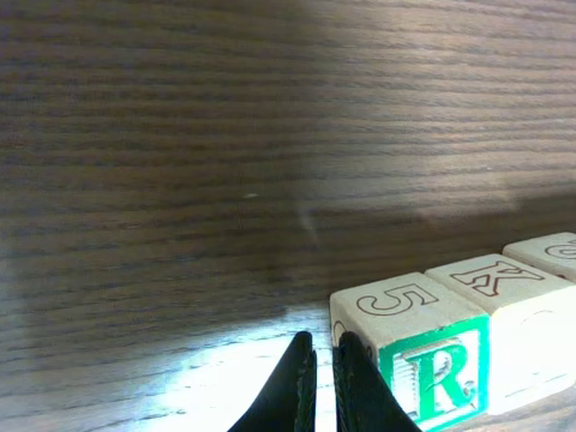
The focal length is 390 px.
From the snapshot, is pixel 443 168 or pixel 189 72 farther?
pixel 443 168

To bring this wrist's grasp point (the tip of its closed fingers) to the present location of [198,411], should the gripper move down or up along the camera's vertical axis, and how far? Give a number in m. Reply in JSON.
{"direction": "down", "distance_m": 0.018}

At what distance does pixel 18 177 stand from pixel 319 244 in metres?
0.068

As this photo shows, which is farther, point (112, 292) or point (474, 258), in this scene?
point (474, 258)

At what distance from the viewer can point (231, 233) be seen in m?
0.097

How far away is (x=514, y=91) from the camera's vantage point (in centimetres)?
10.9

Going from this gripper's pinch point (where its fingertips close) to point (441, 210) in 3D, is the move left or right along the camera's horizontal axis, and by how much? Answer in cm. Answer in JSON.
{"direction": "right", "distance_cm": 3.7}

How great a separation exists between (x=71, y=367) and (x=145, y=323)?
0.74 inches

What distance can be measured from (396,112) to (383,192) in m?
0.022

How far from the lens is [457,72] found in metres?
0.103

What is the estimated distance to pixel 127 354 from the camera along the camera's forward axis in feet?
0.319

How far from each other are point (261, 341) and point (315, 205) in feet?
0.128

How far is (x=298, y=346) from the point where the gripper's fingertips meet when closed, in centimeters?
1.2

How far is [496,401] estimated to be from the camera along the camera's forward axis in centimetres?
9.0

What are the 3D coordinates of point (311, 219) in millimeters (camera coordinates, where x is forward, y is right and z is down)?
(102, 6, 1)

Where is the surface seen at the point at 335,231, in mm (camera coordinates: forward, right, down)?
(104, 13, 4)

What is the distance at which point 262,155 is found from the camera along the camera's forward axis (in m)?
0.096

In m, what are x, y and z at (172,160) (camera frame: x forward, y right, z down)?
(0.091, -0.026, -0.013)

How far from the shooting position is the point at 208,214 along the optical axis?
0.095 meters

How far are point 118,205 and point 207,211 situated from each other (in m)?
0.019

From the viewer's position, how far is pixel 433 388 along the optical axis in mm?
85

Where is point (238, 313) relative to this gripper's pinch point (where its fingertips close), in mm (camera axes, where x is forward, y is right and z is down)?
(7, -20, -9)

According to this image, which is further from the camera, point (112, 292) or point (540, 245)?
point (540, 245)

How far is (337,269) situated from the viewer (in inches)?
4.19

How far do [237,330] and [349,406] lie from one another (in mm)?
45
